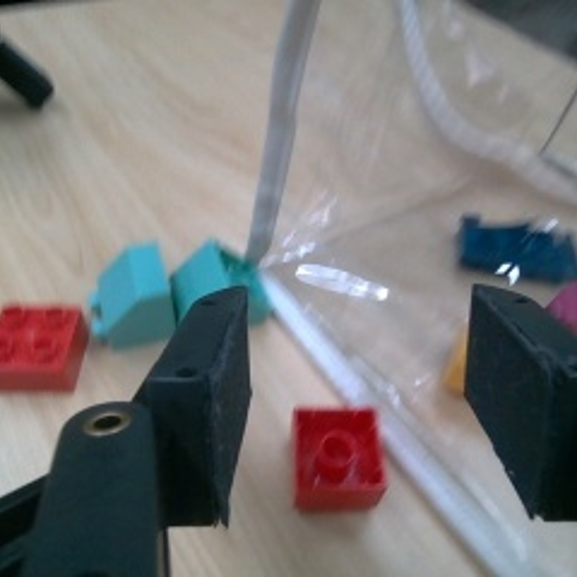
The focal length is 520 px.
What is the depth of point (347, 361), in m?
0.235
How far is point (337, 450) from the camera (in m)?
0.190
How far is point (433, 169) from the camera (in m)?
0.347
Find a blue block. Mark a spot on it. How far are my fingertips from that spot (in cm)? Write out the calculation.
Where the fingertips would meet: at (357, 319), depth ~ 11.2 cm
Blue block: at (131, 301), depth ~ 21.3 cm
Ahead = object depth - fingertip depth = 21.3 - 11.2 = 10.1 cm
Right of the fingertips ~ -8.4 cm
Down from the fingertips ~ -0.1 cm
Straight-line distance = sqrt(ahead**2 + right**2 + down**2) = sqrt(10.1**2 + (-8.4)**2 + (-0.1)**2) = 13.1 cm
